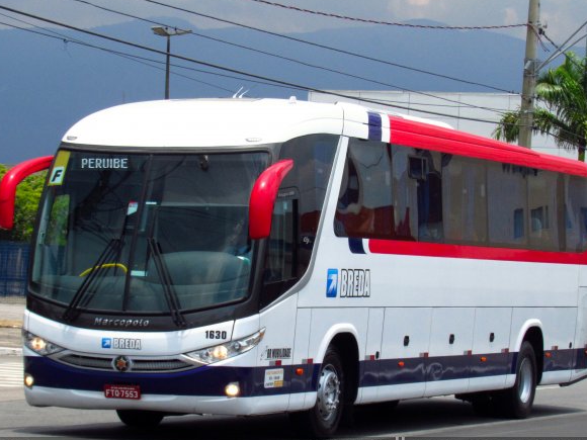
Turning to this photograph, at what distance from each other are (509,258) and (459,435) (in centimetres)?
344

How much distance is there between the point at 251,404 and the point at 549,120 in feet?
109

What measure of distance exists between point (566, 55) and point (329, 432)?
32.0 meters

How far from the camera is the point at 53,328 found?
40.7 ft

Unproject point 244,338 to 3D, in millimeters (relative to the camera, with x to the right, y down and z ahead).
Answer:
(-459, 1108, 12068)

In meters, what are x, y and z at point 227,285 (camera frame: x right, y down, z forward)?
(-0.62, 0.62, 12.16)

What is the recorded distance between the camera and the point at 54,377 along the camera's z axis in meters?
12.4

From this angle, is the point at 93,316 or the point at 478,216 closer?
the point at 93,316

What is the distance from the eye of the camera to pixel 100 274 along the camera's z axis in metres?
12.4

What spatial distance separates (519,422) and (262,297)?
6.55 metres

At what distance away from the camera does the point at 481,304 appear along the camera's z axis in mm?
16864

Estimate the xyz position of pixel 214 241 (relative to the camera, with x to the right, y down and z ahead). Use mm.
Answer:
(-758, 203, 12307)

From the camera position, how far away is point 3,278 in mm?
44081

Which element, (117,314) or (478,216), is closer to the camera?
(117,314)

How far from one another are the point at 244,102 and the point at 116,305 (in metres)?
2.76

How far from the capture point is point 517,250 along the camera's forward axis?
17697 millimetres

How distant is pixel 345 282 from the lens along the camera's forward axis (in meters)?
13.8

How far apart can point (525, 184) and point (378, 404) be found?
3.74 m

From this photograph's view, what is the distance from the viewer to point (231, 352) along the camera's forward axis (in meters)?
12.0

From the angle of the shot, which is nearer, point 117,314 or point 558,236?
point 117,314

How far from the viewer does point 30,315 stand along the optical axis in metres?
12.6
